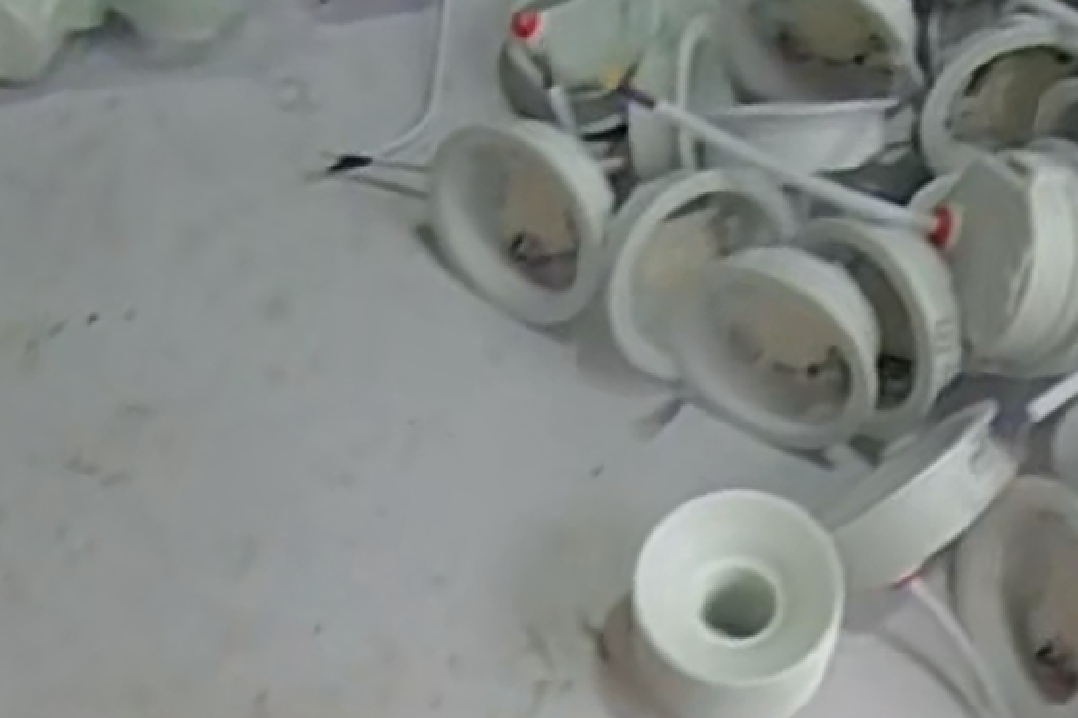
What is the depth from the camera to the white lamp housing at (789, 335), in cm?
49.9
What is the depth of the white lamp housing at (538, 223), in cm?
52.7
